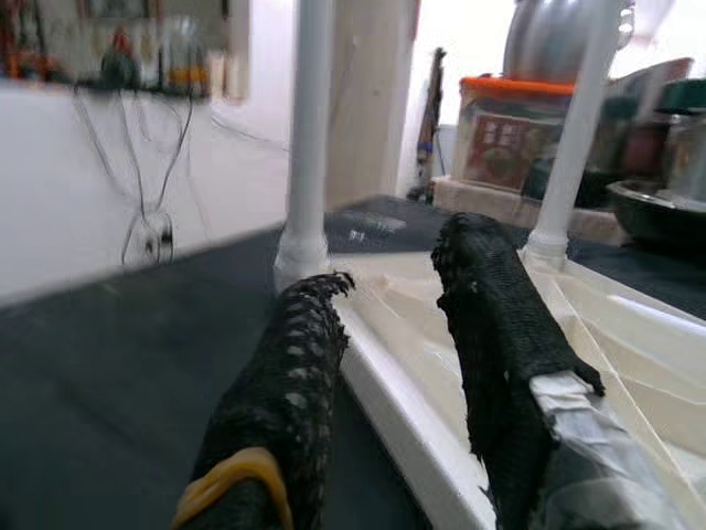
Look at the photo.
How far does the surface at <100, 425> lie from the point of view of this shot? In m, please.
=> 0.256 m, roughly.
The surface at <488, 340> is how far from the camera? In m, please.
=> I'd say 0.067 m.
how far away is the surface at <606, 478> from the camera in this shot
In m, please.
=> About 0.061 m from the camera.
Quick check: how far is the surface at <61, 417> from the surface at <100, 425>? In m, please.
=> Roughly 0.026 m in a straight line.
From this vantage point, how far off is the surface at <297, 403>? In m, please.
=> 0.064 m or so.
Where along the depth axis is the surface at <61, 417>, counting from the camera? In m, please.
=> Approximately 0.261 m.
